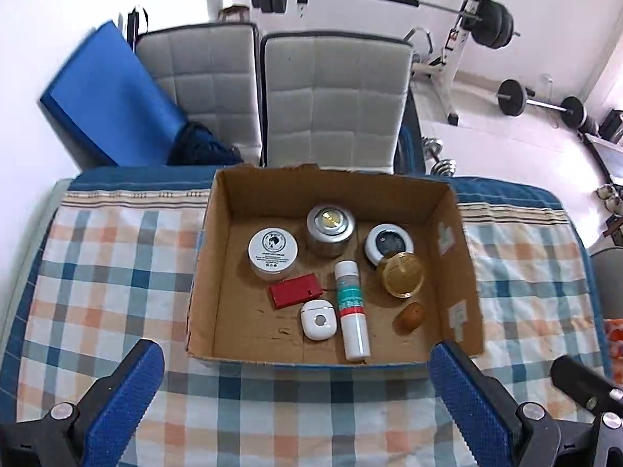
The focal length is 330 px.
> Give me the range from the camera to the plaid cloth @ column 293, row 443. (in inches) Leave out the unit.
14.0
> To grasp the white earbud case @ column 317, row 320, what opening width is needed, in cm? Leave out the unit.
4.7
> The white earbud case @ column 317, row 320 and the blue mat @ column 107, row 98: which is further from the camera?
blue mat
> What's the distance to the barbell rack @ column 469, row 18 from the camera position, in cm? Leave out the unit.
139.5
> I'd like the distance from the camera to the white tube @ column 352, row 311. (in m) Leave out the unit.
0.420
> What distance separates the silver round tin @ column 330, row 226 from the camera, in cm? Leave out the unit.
45.6
